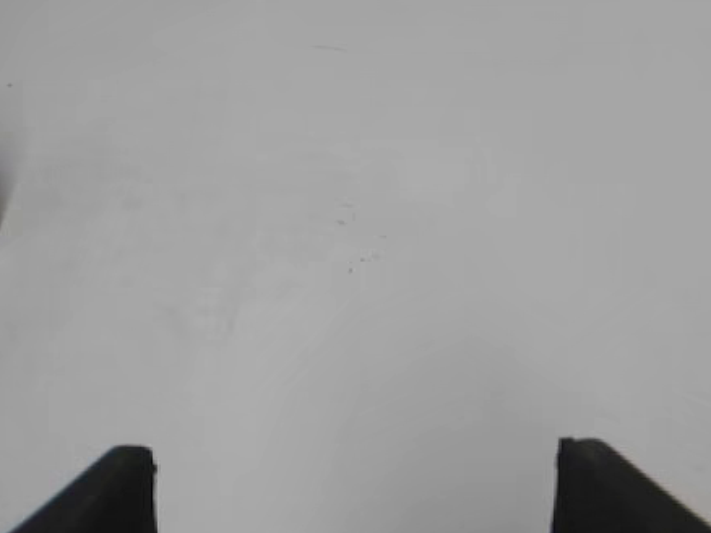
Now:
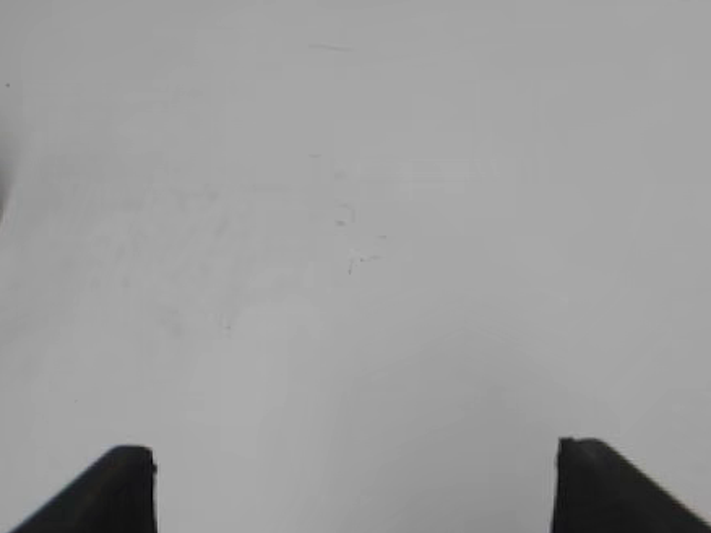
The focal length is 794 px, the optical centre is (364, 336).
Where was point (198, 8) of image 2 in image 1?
[199, 8]
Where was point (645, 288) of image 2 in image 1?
[644, 289]
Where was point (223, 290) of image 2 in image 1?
[224, 289]
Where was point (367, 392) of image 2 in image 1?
[368, 392]
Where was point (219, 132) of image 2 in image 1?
[220, 132]
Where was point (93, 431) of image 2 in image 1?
[94, 430]
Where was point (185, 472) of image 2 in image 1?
[187, 471]
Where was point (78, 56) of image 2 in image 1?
[79, 55]
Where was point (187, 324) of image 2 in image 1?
[188, 323]
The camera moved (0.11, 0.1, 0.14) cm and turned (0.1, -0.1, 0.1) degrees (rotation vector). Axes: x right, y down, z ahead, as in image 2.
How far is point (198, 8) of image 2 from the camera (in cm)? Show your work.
Same point in image 1: (199, 8)
Lens distortion: small
With the camera's turn undone = (199, 8) rotated by (-0.1, 0.1, -0.1) degrees = (200, 10)
Shift in x = 200 - 198 = 2 px, too small to triangulate
Estimated depth ≈ 60.2 cm
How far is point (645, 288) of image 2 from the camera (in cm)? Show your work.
Same point in image 1: (644, 289)
Lens distortion: small
With the camera's turn undone = (644, 289) rotated by (-0.1, 0.1, -0.1) degrees = (645, 290)
Shift in y = 290 - 288 = 2 px, too small to triangulate
Estimated depth ≈ 43.8 cm
